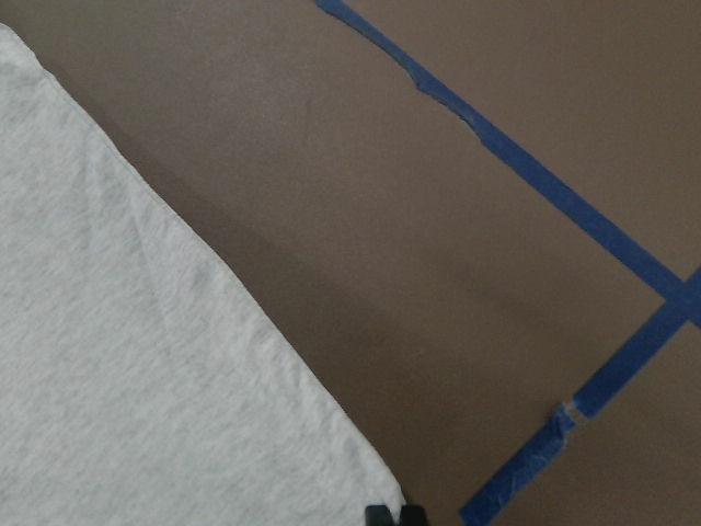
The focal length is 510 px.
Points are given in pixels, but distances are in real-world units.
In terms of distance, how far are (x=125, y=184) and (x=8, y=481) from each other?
0.458 feet

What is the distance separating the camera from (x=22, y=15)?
281mm

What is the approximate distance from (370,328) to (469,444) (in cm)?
5.8

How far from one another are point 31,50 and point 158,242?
14.1cm

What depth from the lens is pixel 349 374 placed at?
8.04 inches

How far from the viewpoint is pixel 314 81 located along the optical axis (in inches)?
9.44

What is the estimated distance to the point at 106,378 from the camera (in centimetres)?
22.1

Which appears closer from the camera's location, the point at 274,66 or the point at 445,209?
the point at 445,209

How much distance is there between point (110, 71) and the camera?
261 millimetres

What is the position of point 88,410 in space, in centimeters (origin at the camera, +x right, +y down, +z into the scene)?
(-11.4, 6.5, 21.9)

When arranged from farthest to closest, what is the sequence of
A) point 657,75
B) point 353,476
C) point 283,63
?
point 283,63 > point 657,75 > point 353,476

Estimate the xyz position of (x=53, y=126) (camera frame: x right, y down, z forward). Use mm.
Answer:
(-152, -69, 258)

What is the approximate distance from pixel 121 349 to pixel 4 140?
0.436 feet

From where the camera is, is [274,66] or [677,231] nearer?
[677,231]

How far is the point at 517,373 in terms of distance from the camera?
0.194 meters

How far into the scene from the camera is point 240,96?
0.802 feet

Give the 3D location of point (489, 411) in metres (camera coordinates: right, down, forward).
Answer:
(0.052, 0.057, 0.192)

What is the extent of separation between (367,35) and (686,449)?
216mm

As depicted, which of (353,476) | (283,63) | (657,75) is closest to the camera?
(353,476)

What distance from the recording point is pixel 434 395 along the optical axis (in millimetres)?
197

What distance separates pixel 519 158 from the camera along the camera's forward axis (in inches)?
8.41

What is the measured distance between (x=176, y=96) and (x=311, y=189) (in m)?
0.087

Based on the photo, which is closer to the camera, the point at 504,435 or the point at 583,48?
the point at 504,435
